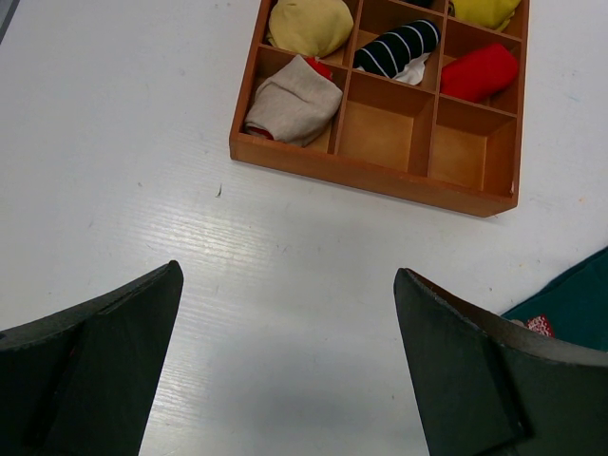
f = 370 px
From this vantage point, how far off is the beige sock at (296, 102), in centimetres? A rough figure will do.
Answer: 31 centimetres
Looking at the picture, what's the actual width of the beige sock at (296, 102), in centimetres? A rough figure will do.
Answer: 7 centimetres
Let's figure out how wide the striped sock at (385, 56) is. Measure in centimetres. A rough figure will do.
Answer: 3 centimetres
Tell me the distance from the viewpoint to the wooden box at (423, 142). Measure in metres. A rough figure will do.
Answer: 0.35 metres
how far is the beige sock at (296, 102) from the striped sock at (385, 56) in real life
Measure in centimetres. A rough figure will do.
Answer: 10 centimetres
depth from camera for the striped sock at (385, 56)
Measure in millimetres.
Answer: 341 millimetres
